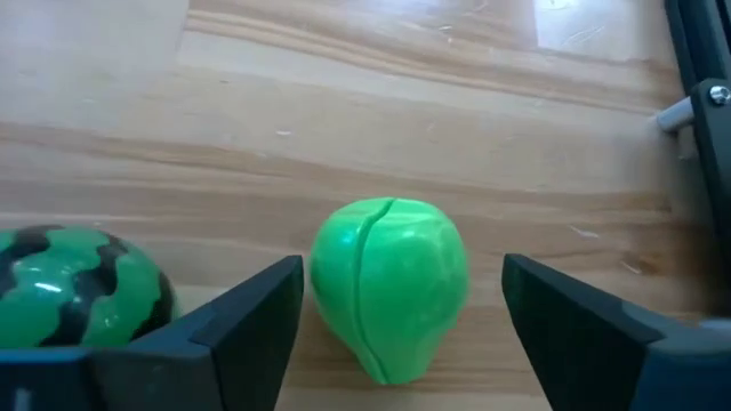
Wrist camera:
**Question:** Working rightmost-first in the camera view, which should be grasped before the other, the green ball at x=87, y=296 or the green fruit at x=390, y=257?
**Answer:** The green fruit.

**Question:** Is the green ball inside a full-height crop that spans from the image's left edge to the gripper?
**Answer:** Yes.

